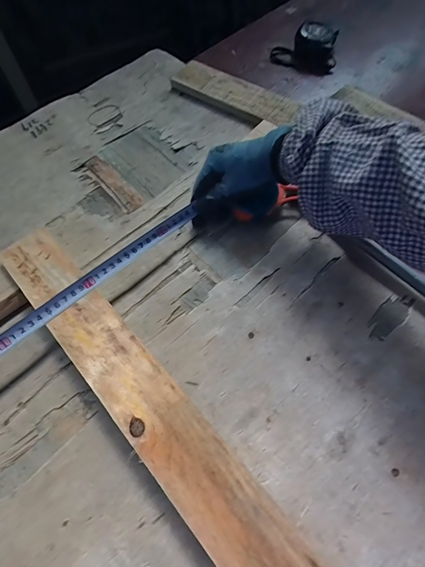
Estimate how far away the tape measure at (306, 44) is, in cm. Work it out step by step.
Opposite edges: (269, 53), (334, 52)
Real size ≈ 11.2 cm
Apparent size = √((334 - 269)² + (53 - 52)²) = 65 px
Focal length ≈ 330 px
Distance from the camera = focal length · real size / apparent size = 330 · 11.2 / 65 = 56.9 cm
